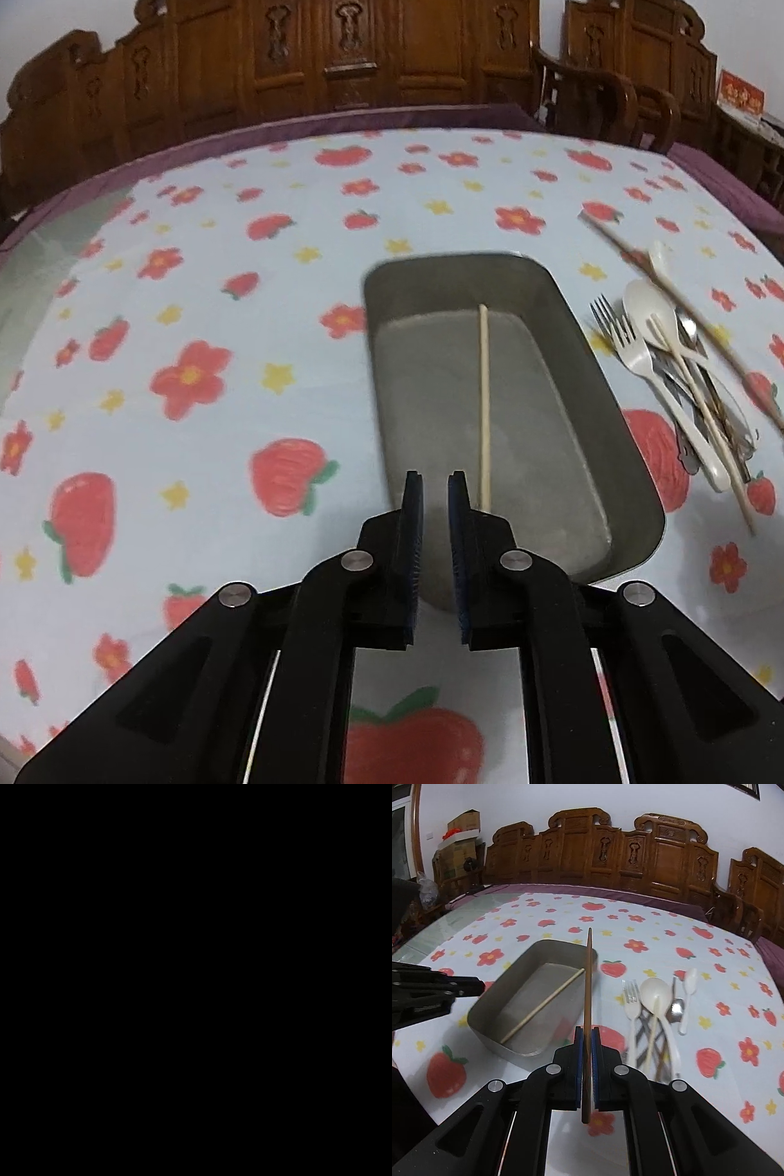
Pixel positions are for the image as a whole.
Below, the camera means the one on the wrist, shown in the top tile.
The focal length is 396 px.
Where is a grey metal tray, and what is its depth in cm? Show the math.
Location: (566, 437)
Edges: (379, 444), (613, 396)
Apparent size = √((613 - 379)² + (444 - 396)²) = 239 px
True size ≈ 13.5 cm
Distance from the camera = focal length × true size / apparent size = 396 × 13.5 / 239 = 22.4 cm
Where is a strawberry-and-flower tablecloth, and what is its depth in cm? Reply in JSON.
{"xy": [193, 309], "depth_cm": 29.2}
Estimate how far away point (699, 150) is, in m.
1.09
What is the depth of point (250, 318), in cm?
28.6
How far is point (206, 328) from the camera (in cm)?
27.8
